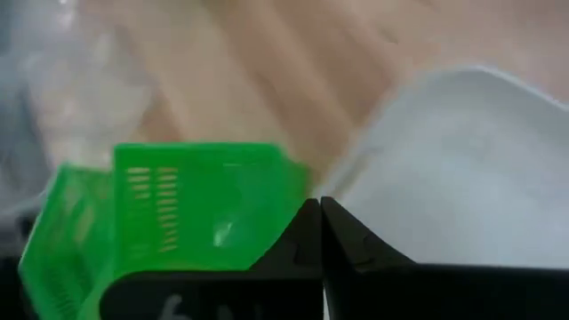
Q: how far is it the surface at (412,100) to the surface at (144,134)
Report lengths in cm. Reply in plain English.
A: The straight-line distance between the surface at (412,100) and the surface at (144,134) is 26.4 centimeters.
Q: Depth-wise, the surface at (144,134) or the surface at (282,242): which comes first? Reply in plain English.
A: Between the surface at (144,134) and the surface at (282,242), the one closer to the camera is the surface at (282,242).
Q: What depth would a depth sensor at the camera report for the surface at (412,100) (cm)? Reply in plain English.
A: Seen from the camera, the surface at (412,100) lies at a depth of 17.7 centimeters.
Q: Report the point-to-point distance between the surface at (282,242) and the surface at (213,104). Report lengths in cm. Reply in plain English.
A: The surface at (282,242) and the surface at (213,104) sit about 21.2 centimeters from each other.
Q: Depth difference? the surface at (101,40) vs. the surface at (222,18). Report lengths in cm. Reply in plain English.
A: The front-to-back separation from the surface at (222,18) back to the surface at (101,40) is 9.1 centimeters.
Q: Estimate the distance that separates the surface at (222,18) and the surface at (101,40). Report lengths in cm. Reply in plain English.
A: A string stretched from the surface at (222,18) to the surface at (101,40) would measure 19.2 centimeters.
